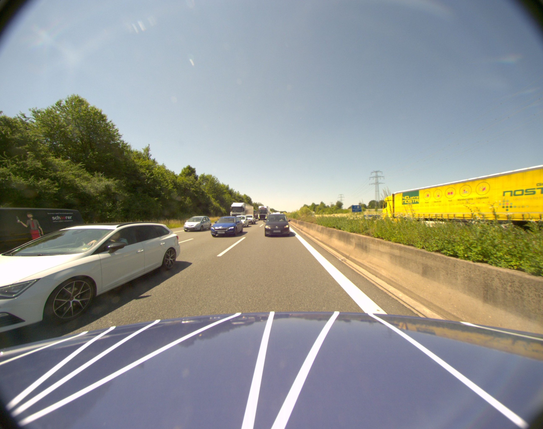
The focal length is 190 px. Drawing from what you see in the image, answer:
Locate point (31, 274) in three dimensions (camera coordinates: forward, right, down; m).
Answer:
(2.77, -3.51, 0.85)

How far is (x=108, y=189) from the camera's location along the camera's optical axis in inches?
711

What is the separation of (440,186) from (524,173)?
5.52 meters

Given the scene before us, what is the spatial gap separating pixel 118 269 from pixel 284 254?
545 centimetres

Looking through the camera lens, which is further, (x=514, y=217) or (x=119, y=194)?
(x=119, y=194)

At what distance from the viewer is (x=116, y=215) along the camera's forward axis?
1842cm

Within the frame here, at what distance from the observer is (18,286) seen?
251 cm

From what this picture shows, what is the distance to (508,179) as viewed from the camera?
11372 millimetres

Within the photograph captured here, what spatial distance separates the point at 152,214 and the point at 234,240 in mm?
17685

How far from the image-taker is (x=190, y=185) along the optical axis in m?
44.8

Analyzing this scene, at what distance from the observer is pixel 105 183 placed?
727 inches

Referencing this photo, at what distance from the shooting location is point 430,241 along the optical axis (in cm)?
347

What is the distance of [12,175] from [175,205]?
21.8m

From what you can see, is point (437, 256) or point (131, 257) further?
point (131, 257)

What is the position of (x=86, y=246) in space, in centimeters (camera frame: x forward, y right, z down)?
(428, -418, 67)

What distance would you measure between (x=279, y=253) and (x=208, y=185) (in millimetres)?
59183

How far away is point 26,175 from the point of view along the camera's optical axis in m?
13.3

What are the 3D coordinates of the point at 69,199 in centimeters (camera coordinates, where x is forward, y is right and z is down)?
(1500, -1596, -138)

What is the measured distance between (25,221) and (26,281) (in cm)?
577

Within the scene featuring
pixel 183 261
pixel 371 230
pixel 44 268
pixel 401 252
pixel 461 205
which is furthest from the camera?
pixel 461 205

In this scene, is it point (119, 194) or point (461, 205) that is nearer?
point (461, 205)

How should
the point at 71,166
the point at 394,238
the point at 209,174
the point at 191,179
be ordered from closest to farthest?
the point at 394,238 < the point at 71,166 < the point at 191,179 < the point at 209,174

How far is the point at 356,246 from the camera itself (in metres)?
6.17
